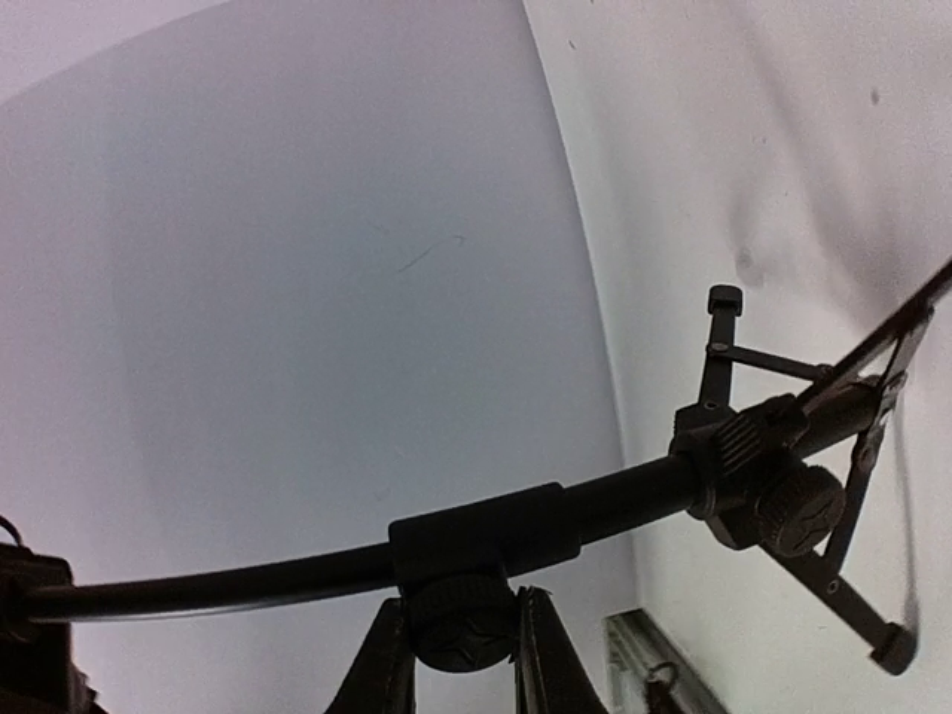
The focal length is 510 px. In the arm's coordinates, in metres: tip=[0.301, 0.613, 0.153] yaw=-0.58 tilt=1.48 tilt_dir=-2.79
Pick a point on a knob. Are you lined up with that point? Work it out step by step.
Knob: pixel (801, 509)
Spot straight below the gripper: (769, 538)
Error right in the picture ≈ -0.006 m (as if seen from straight overhead; perspective puts the point's pixel right of the landing spot)
Error up in the picture ≈ 0.008 m
Picture right, in the arm's axes = (cos(yaw), sin(yaw)) = (cos(-0.58), sin(-0.58)) = (0.836, -0.548)
Picture up, in the arm's axes = (-sin(yaw), cos(yaw)) = (0.548, 0.836)
Move = error right × picture right + error up × picture up = -0.006 × (0.836, -0.548) + 0.008 × (0.548, 0.836) = (-0.001, 0.010) m
Goal = tip + move = (0.301, 0.613) + (-0.001, 0.010) = (0.300, 0.623) m
Distance to move = √((-0.001)² + 0.010²) = 0.010 m
Lined up (within 0.02 m)? 0.010 < 0.02, so yes
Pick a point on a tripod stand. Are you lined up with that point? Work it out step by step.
Tripod stand: pixel (735, 469)
Spot straight below the gripper: (769, 538)
Error right in the picture ≈ -0.019 m
Error up in the picture ≈ 0.001 m
Picture right, in the arm's axes = (cos(yaw), sin(yaw)) = (cos(-0.58), sin(-0.58)) = (0.836, -0.548)
Picture up, in the arm's axes = (-sin(yaw), cos(yaw)) = (0.548, 0.836)
Move = error right × picture right + error up × picture up = -0.019 × (0.836, -0.548) + 0.001 × (0.548, 0.836) = (-0.015, 0.011) m
Goal = tip + move = (0.301, 0.613) + (-0.015, 0.011) = (0.286, 0.624) m
Distance to move = √((-0.015)² + 0.011²) = 0.019 m
Lined up (within 0.02 m)? 0.019 < 0.02, so yes
